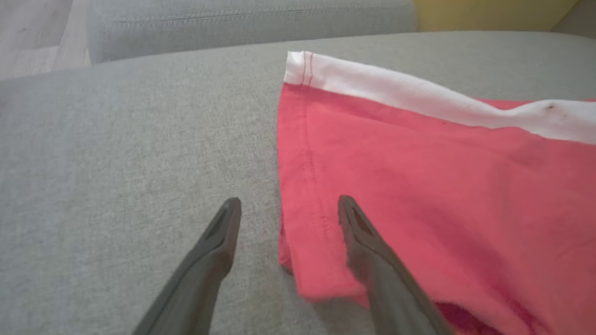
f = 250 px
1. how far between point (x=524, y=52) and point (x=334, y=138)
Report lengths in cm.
30.5cm
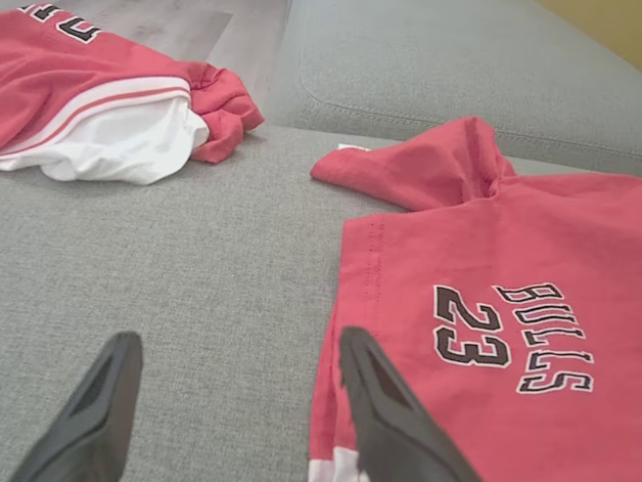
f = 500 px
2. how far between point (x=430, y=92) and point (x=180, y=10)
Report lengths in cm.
190.3cm
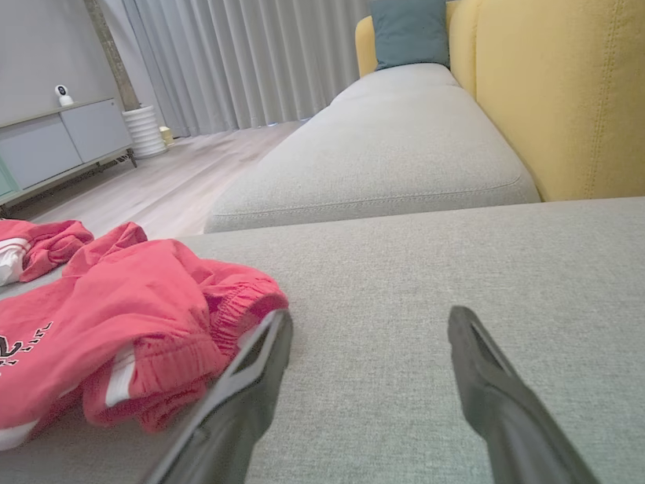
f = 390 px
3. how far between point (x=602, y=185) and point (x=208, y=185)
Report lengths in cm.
203.8cm
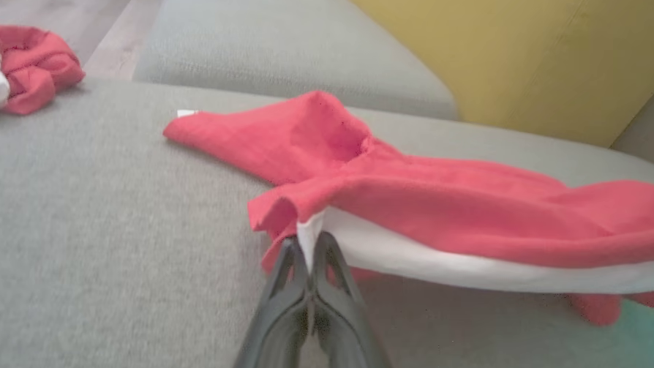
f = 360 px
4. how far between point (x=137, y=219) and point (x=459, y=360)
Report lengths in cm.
18.5cm
